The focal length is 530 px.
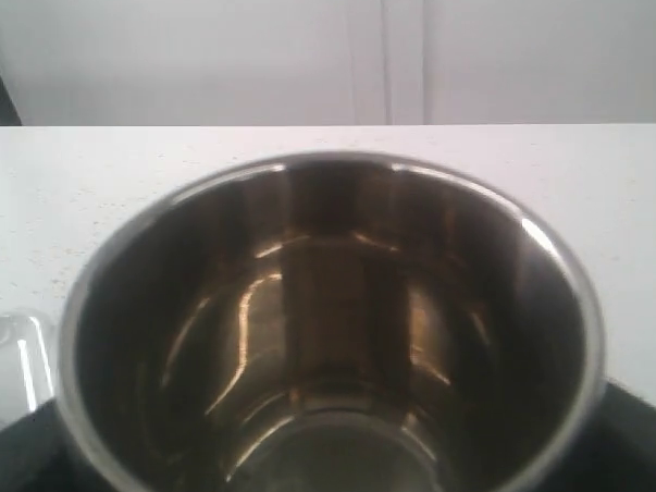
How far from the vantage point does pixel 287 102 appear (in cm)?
94.3

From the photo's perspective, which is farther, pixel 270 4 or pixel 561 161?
pixel 270 4

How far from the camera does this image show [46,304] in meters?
0.33

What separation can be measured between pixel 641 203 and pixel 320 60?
0.63 meters

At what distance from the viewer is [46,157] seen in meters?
0.51

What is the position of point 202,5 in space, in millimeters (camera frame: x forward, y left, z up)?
(876, 207, 397)

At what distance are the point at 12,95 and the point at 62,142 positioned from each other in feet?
2.46

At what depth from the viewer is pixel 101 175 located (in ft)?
1.53

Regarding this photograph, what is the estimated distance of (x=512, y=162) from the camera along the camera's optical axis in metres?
0.41

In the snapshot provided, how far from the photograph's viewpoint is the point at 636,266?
0.30 meters

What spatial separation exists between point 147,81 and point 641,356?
3.175ft

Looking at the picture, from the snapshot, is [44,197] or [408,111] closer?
[44,197]

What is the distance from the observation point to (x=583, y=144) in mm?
427

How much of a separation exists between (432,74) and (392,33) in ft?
0.29

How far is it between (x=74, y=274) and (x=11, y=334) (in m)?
0.06

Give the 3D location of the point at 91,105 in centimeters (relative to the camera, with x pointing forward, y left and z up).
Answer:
(108.8, 48.3, 28.8)

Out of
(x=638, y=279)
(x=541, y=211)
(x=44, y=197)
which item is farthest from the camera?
(x=44, y=197)

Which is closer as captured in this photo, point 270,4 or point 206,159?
point 206,159

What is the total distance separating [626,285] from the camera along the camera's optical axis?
0.962 feet

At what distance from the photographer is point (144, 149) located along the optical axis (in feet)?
1.66

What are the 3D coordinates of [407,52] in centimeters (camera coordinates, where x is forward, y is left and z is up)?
(82.5, -12.3, 30.0)

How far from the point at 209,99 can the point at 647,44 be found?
704 millimetres

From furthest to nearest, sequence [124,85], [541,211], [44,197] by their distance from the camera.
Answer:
1. [124,85]
2. [44,197]
3. [541,211]
